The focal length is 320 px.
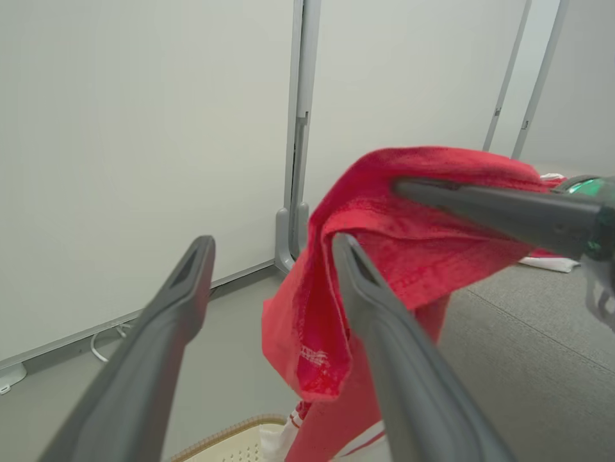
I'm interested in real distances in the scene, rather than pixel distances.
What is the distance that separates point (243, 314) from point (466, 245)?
2.552 ft

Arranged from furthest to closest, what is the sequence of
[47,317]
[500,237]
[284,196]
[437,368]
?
[284,196]
[47,317]
[500,237]
[437,368]

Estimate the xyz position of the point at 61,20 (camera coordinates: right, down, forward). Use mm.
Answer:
(-374, -321, 423)

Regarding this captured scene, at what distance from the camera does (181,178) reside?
2.144ft

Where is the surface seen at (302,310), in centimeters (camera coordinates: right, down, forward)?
(-0.3, 3.7, 14.5)

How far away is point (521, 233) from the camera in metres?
0.126

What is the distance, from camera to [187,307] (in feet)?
0.251

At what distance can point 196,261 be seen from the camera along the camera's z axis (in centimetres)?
8.8

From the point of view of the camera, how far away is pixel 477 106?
4.177 ft

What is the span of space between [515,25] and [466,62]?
0.318m

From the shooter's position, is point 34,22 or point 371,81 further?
point 371,81

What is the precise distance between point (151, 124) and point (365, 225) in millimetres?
580

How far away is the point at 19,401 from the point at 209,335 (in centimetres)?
39.7

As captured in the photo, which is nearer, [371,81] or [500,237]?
[500,237]

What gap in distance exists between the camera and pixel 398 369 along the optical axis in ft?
0.205

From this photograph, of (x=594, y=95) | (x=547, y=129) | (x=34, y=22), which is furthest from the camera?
(x=547, y=129)

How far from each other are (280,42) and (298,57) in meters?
0.061

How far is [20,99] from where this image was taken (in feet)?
1.404

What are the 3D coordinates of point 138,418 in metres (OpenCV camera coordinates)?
(-0.030, 0.034, 0.054)

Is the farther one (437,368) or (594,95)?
(594,95)

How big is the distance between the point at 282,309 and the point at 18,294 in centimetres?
65.3

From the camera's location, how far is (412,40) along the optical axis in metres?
0.908

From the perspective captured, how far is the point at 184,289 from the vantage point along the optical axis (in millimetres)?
79
